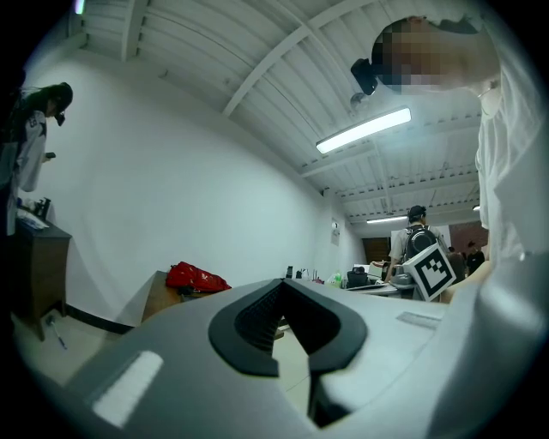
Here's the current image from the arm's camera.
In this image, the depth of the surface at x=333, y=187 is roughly 298 cm.
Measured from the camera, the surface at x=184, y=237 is 106 cm away.
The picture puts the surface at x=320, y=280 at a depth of 180 cm.
